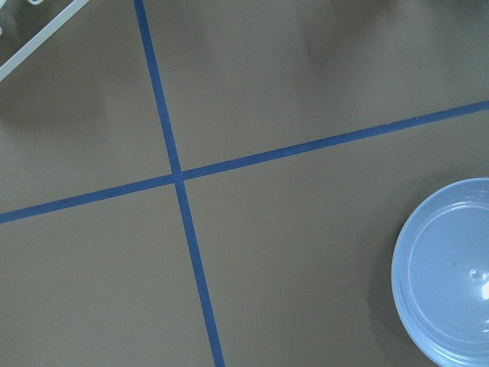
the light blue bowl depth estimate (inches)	15.1
